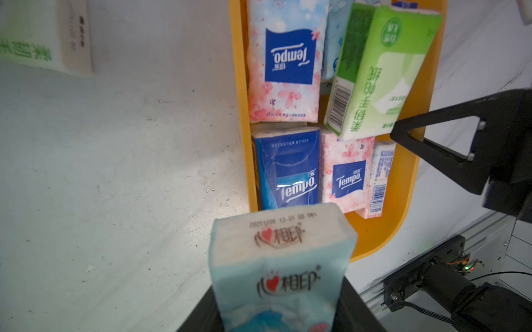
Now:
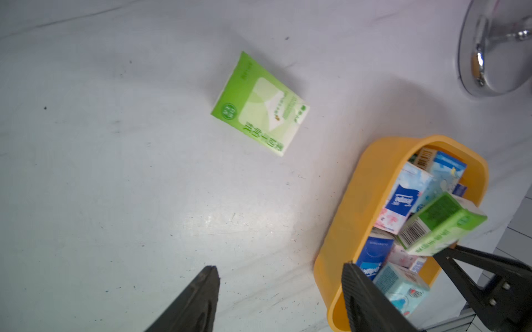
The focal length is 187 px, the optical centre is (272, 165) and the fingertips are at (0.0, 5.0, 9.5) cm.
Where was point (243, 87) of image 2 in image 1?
out of view
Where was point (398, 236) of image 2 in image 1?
[324, 121]
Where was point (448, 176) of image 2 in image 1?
out of view
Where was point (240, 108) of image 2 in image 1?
out of view
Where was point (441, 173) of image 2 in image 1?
out of view
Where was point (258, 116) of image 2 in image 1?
out of view
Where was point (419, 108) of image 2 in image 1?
out of view
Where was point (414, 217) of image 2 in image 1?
[334, 82]
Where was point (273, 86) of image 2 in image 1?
out of view
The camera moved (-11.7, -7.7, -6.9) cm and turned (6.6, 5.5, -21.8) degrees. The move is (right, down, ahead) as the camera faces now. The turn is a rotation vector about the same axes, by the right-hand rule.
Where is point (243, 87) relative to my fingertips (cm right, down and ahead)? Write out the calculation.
Same point in image 1: out of view, so can't triangulate
Estimated depth ≈ 14.5 cm
Right of the camera ≈ -2.2 cm
Down from the camera ≈ -5.7 cm
Offset = (right, down, depth) − fingertips = (-2.2, -5.7, 14.5) − (0.0, 5.0, 9.5) = (-2.2, -10.7, 5.0) cm
Would the fingertips close on that exact spot? no
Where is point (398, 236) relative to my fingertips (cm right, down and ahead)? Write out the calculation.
Same point in image 1: (324, 121)
Lens distortion: small
Without the rotation = (324, 121) rotated by (-6.6, -5.5, 21.8) degrees = (313, 162)
Disparity in x = 313 − 398 = -85 px
Pixels from centre = 313 − 272 = 41 px
Depth = (focal length × move right − pixels from centre × move ahead) / disparity = (187 × (-11.7) − 41 × (-6.9)) / (-85) = (-2187.9 − (-282.9)) / (-85) = -1905 / (-85) = 22.4 cm
Right of the camera ≈ 15.0 cm
Down from the camera ≈ 8.0 cm
Offset = (right, down, depth) − fingertips = (15.0, 8.0, 22.4) − (0.0, 5.0, 9.5) = (15.0, 3.0, 12.9) cm
Would the fingertips close on that exact spot? no
